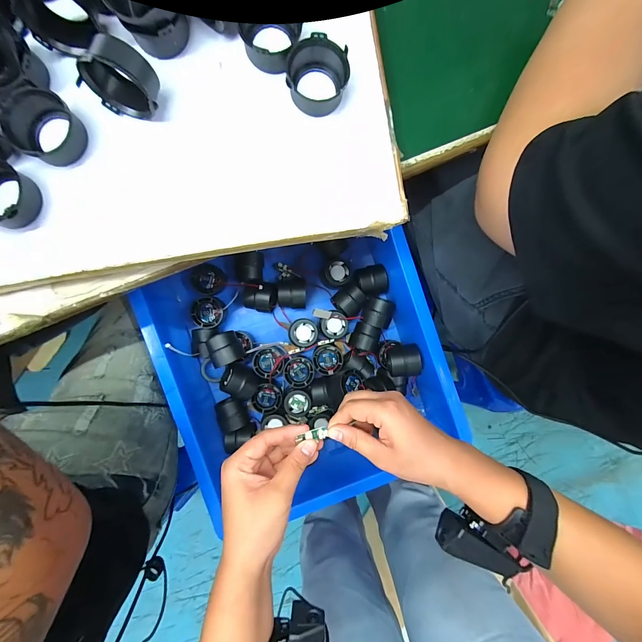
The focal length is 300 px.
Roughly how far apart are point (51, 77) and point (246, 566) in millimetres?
439

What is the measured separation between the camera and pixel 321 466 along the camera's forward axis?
0.529 metres

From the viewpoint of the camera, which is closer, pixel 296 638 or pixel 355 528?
pixel 296 638

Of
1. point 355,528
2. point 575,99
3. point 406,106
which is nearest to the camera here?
point 575,99

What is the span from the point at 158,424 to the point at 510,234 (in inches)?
21.16

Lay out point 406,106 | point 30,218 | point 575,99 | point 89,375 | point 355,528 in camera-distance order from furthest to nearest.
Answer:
point 355,528
point 89,375
point 406,106
point 30,218
point 575,99

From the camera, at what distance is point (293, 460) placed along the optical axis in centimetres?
27.0

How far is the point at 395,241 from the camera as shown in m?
0.465

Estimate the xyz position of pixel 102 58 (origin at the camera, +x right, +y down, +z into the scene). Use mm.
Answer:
(-160, -192, 222)

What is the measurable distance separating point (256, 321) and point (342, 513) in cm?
47.0

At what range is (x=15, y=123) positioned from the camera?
248 mm

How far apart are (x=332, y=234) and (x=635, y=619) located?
368 mm

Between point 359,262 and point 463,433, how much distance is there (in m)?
0.342

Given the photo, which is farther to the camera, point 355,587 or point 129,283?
point 355,587

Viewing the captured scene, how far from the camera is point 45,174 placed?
0.865 ft

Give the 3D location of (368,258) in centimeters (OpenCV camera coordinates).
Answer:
(9.2, -11.9, 58.3)

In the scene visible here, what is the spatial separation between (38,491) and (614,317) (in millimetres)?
447

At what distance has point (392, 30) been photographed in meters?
0.315

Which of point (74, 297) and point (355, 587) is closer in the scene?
point (74, 297)

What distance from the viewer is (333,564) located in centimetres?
51.9

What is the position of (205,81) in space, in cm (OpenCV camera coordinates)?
(-10.5, -21.9, 27.7)

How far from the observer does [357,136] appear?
0.959 feet

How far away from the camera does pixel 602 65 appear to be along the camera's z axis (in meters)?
0.228
